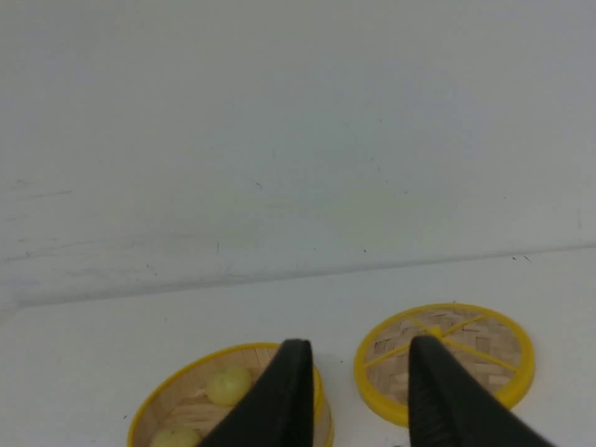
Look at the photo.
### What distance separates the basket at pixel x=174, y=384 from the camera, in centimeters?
73

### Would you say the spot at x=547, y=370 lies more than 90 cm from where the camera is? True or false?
false

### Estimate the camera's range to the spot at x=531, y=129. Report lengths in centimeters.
81

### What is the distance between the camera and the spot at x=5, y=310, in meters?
1.25

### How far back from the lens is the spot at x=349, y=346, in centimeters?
79

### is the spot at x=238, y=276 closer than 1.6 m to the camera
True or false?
true

